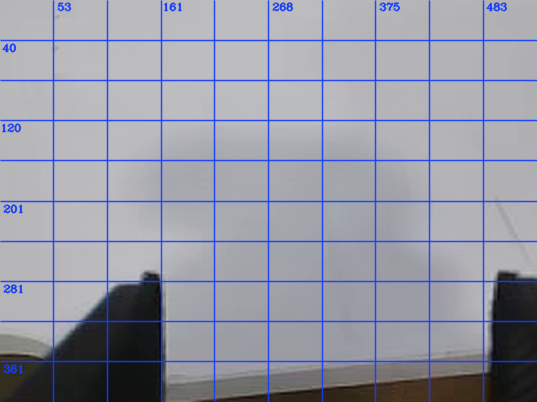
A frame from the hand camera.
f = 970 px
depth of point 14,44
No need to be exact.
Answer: 425 millimeters
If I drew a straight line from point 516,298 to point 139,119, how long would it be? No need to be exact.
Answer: 304 millimeters
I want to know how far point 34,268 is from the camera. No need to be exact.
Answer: 366 millimeters
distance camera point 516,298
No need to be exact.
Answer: 110 millimeters
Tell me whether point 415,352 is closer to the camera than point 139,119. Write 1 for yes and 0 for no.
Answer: 1
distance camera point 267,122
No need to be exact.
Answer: 394 millimeters
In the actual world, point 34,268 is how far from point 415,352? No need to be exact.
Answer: 143 millimeters
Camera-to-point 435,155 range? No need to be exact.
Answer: 381 millimeters
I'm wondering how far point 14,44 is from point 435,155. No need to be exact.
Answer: 188 millimeters
